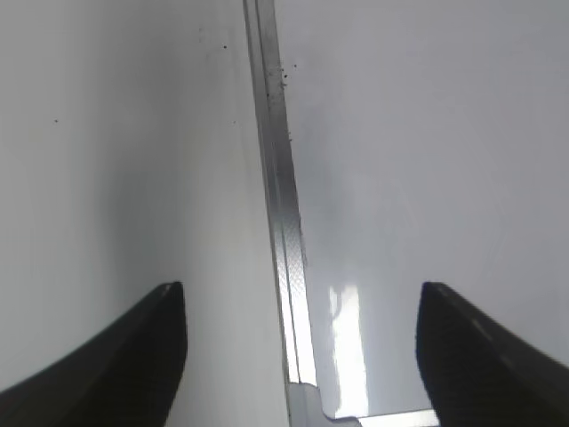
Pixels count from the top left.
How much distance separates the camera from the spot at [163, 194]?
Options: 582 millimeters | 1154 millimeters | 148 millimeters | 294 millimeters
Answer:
294 millimeters
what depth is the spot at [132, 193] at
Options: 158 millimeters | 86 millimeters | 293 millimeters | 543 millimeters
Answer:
293 millimeters
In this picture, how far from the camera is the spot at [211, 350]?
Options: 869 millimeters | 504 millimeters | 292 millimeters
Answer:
292 millimeters
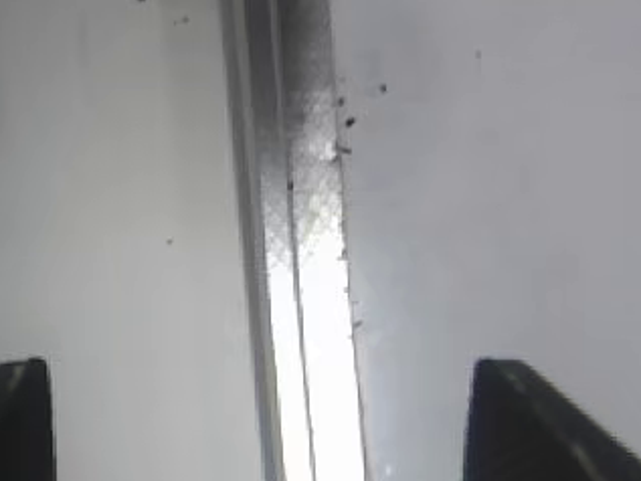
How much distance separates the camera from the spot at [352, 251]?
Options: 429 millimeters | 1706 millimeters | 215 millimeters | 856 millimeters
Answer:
215 millimeters
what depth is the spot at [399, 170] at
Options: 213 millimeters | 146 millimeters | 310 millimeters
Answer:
213 millimeters
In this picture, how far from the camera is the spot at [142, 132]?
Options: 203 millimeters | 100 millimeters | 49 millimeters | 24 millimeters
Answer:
203 millimeters
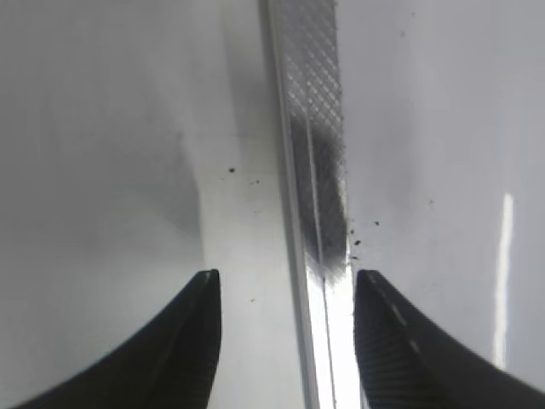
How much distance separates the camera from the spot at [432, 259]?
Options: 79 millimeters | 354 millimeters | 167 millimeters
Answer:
167 millimeters
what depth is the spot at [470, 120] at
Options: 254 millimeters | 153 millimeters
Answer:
153 millimeters
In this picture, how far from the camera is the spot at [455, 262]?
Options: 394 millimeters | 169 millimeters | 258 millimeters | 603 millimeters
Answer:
169 millimeters
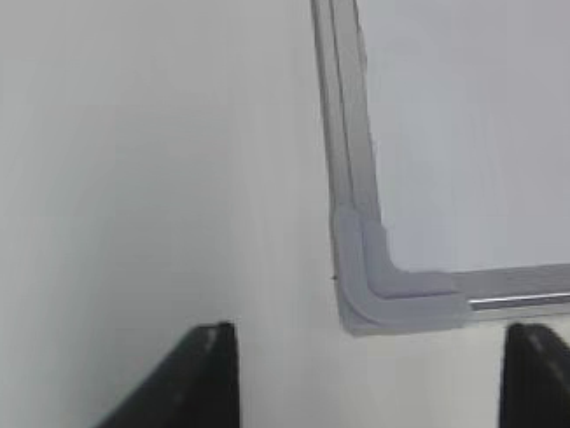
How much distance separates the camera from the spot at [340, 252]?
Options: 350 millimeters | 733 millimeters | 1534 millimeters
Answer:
350 millimeters
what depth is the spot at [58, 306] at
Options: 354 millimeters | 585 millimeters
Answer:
354 millimeters
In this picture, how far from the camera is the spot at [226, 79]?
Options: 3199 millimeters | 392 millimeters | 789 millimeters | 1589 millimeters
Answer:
392 millimeters
